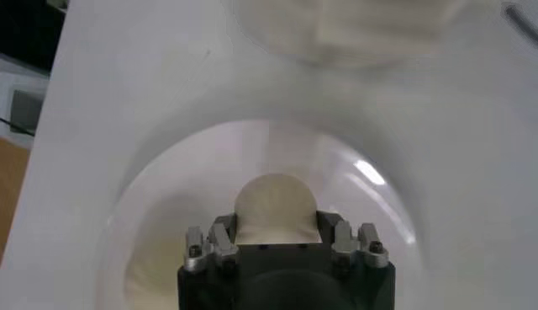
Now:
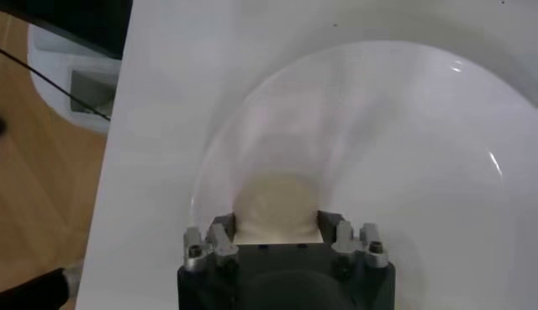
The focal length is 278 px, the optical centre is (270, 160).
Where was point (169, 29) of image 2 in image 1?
[87, 92]
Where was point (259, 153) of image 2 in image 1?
[163, 213]
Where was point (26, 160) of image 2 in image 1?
out of view
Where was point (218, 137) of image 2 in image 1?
[122, 200]
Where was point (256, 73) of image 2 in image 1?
[167, 137]
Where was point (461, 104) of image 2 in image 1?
[339, 173]
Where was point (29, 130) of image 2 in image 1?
out of view
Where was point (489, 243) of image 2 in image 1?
hidden
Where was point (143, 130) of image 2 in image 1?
[57, 186]
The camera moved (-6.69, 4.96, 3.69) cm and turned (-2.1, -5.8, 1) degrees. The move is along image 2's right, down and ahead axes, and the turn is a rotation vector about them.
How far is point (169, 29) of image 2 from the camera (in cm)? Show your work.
In image 1: (87, 92)
Lens distortion: small
With the camera's turn undone = (87, 92) rotated by (2.1, 5.8, -1) degrees = (122, 88)
Disparity in y = 88 - 29 = 59 px
Pixels from centre = 88 - 160 = -72 px
Depth = (focal length * move down - pixels from centre * move ahead) / disparity = (278 * 4.96 - (-72) * 3.69) / 59 = (1378.88 - (-265.68)) / 59 = 1644.56 / 59 = 27.9 cm
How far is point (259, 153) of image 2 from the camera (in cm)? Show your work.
In image 1: (163, 213)
Lens distortion: small
With the camera's turn undone = (163, 213) rotated by (2.1, 5.8, -1) degrees = (196, 203)
Disparity in x = 196 - 259 = -63 px
Pixels from centre = 196 - 270 = -74 px
Depth = (focal length * move right - pixels from centre * move ahead) / disparity = (278 * (-6.69) - (-74) * 3.69) / (-63) = (-1859.82 - (-273.06)) / (-63) = -1586.76 / (-63) = 25.2 cm
